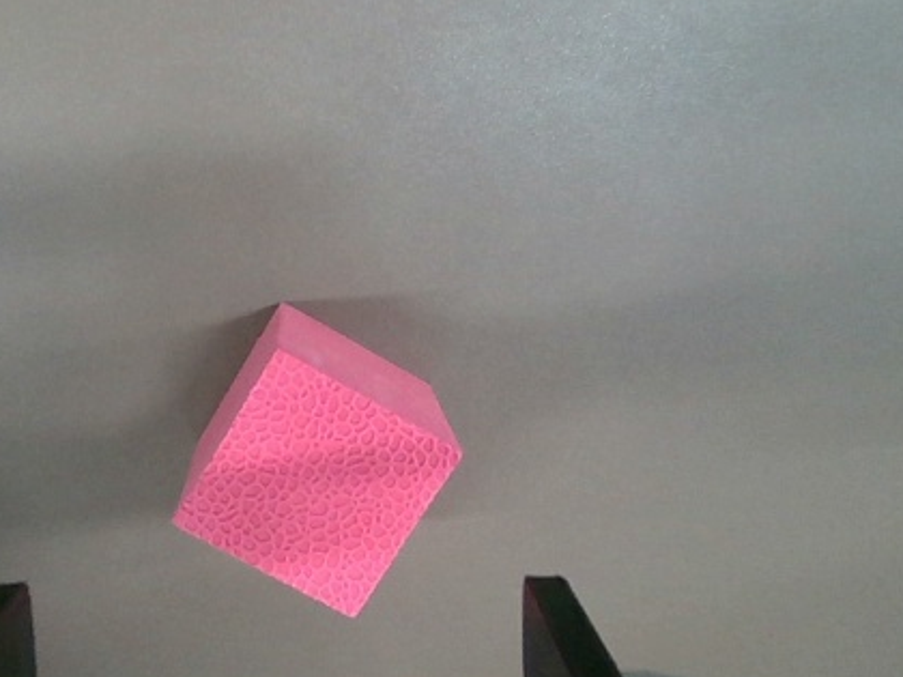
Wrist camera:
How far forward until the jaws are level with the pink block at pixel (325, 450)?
67 mm

